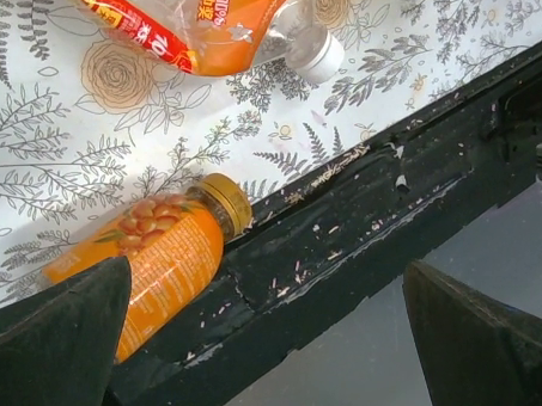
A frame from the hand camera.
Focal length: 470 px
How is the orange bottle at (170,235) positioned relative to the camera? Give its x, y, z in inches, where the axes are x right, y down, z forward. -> (-2.1, 0.5, 9.5)
